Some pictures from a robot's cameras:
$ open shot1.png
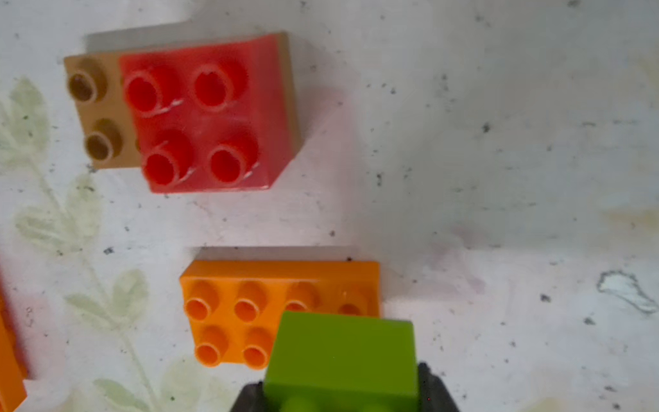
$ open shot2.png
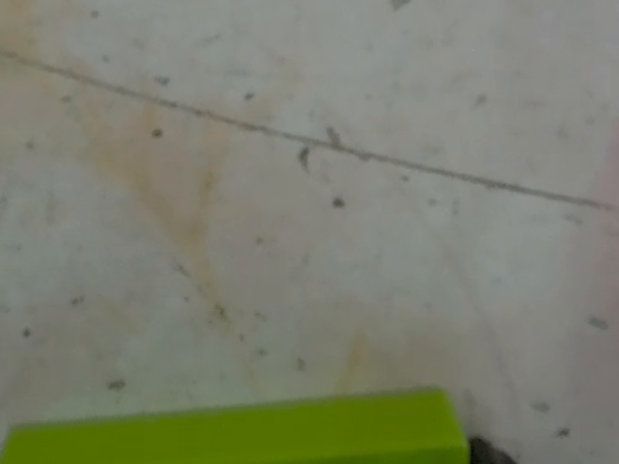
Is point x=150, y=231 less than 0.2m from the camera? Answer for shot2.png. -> yep
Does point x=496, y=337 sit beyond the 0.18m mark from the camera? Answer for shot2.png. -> nope
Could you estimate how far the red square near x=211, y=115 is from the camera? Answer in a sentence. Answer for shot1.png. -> The red square near x=211, y=115 sits about 0.096m away.
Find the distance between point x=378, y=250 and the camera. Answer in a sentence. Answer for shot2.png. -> Its depth is about 0.086m.
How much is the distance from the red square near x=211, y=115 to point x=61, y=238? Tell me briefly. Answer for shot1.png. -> About 0.097m, straight-line.
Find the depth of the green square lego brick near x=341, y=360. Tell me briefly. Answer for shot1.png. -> Maybe 0.097m.
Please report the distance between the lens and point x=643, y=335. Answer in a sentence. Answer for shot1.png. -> It's about 0.129m away.
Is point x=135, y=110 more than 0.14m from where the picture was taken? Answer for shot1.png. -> nope
